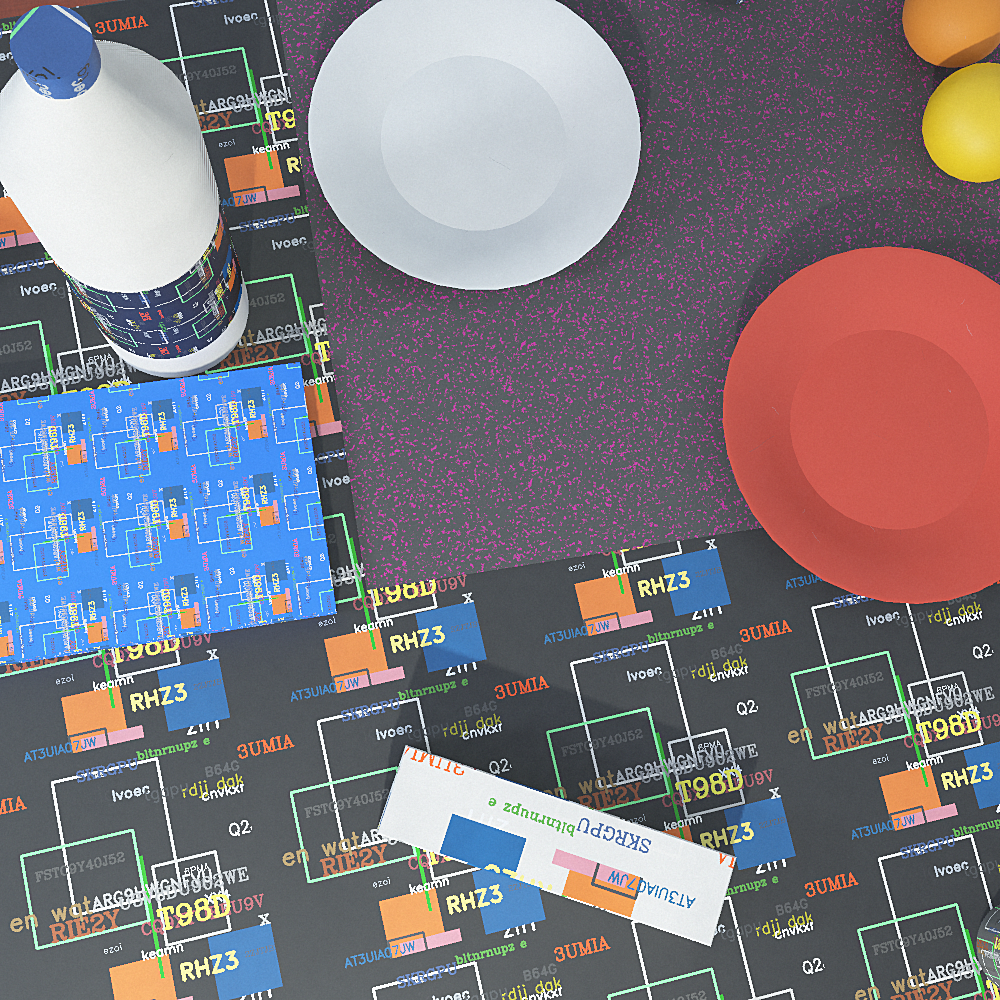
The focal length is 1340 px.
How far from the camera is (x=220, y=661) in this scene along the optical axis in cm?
76.9

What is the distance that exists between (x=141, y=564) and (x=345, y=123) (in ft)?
0.962

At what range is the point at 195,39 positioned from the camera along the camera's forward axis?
834mm

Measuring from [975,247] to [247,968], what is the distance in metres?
0.621

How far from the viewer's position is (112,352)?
79.5 centimetres

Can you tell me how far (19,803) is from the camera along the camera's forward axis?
746 mm

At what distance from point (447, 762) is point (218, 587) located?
0.164 metres

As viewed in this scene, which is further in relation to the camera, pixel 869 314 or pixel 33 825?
pixel 869 314

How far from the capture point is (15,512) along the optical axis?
75.9 cm

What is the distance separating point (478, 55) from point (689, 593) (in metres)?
0.361

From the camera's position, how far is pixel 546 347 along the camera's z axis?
2.687 feet

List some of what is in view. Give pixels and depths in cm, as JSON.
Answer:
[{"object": "box", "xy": [557, 845], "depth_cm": 72.9}]

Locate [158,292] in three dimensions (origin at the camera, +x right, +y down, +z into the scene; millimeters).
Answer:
(-166, -101, 652)

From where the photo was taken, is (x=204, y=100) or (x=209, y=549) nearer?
(x=209, y=549)

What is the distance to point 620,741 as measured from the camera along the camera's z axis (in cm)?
78.2

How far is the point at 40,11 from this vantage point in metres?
0.500

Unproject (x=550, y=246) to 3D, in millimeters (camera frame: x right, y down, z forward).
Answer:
(31, -154, 815)
